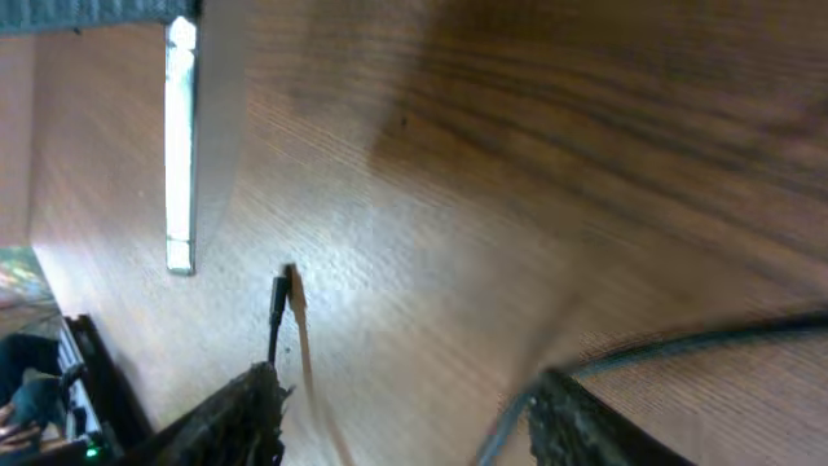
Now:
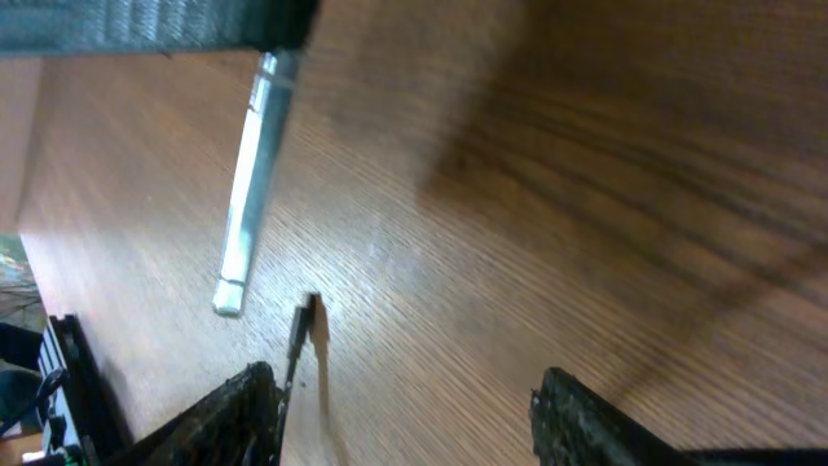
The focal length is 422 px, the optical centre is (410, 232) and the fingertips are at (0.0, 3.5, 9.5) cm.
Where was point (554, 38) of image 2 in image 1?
out of view
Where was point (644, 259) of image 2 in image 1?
[562, 190]
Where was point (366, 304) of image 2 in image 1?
[334, 268]
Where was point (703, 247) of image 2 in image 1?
[610, 172]
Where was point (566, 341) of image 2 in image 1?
[505, 278]
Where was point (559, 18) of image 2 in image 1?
out of view
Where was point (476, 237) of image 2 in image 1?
[421, 191]
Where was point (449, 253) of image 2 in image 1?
[400, 208]
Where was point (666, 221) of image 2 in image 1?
[579, 152]
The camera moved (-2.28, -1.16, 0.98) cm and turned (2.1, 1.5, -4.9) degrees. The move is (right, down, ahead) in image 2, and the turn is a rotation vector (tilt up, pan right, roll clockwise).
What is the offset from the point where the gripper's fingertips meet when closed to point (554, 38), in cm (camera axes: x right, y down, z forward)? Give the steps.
Match in image 1: out of view, so can't triangulate
Estimated depth: about 14.0 cm
Right of the camera = (x - centre x) * depth / focal length = (554 - 410) * 14.0 / 422 = 4.8 cm
Down from the camera = (y - centre y) * depth / focal length = (38 - 232) * 14.0 / 422 = -6.4 cm
From the fingertips = (right, down, depth) - fingertips = (4.8, -6.4, 14.0) - (0.0, 3.5, 9.5) = (4.8, -9.9, 4.5) cm
If I closed now, would that point be between the fingertips? no
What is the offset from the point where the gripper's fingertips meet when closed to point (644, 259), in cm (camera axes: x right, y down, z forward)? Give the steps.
Match in image 1: (562, 190)
Lens distortion: small
Corrected for the turn = (562, 190) rotated by (-2.1, -1.5, 4.9) degrees = (552, 218)
Shift in x = 552 - 644 = -92 px
Pixels from centre = 552 - 410 = 142 px
Depth = (focal length * move right - pixels from centre * move ahead) / shift = (422 * (-2.28) - 142 * 0.98) / (-92) = (-962.16 - 139.16) / (-92) = -1101.32 / (-92) = 12.0 cm
Right of the camera = (x - centre x) * depth / focal length = (644 - 410) * 12.0 / 422 = 6.7 cm
Down from the camera = (y - centre y) * depth / focal length = (259 - 232) * 12.0 / 422 = 0.8 cm
From the fingertips = (right, down, depth) - fingertips = (6.7, 0.8, 12.0) - (0.0, 3.5, 9.5) = (6.7, -2.7, 2.5) cm
If I closed now, would that point be between the fingertips? no
